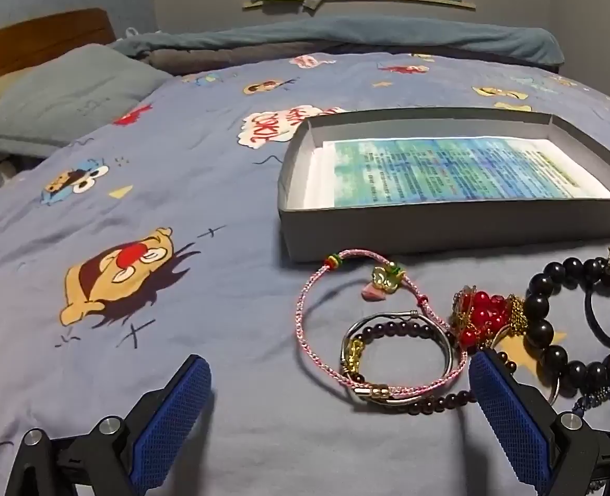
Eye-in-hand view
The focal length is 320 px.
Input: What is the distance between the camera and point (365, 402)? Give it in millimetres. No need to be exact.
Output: 118 mm
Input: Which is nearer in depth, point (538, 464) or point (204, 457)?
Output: point (538, 464)
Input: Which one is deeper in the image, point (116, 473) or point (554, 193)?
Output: point (554, 193)
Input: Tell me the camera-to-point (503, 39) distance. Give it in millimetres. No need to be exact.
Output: 869 mm
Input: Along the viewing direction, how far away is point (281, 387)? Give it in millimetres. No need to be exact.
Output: 127 mm
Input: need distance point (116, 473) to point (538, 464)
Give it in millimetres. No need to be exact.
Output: 96 mm
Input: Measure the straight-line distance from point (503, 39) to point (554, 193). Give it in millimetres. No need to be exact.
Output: 1140 mm
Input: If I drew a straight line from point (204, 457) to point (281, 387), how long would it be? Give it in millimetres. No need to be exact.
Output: 46 mm
